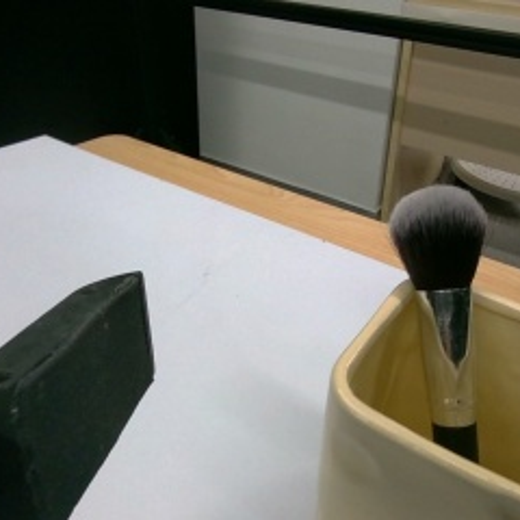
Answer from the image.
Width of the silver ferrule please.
About 17 millimeters.
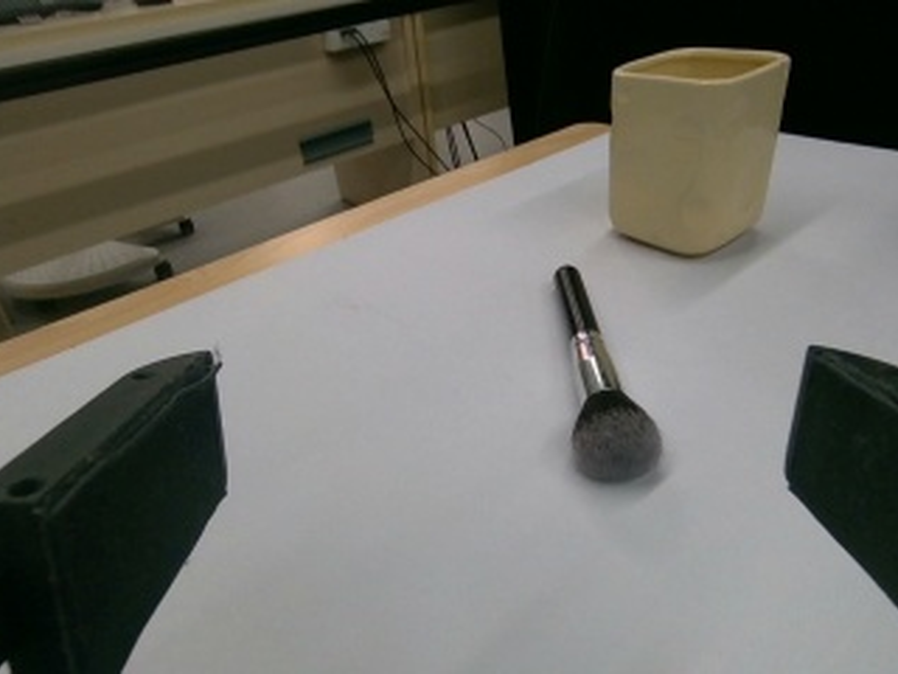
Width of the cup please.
About 98 millimeters.
